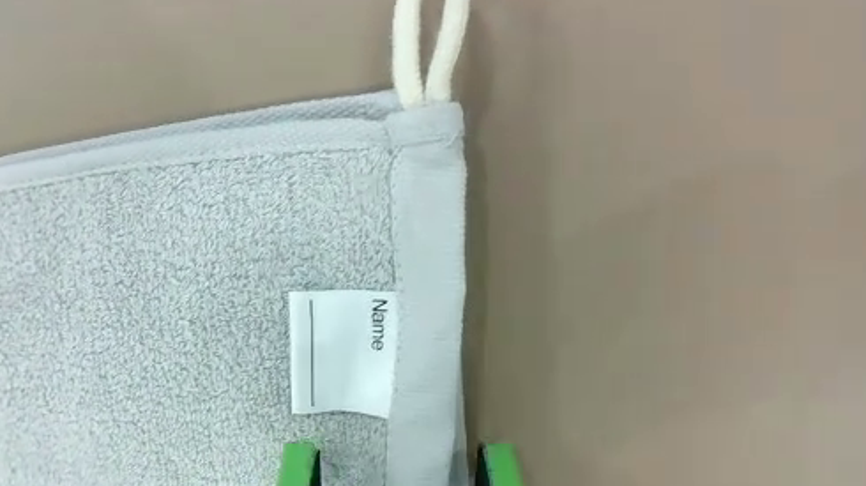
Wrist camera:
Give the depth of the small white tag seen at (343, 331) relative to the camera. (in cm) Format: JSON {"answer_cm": 15.8}
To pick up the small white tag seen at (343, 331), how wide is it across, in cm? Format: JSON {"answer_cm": 2.6}
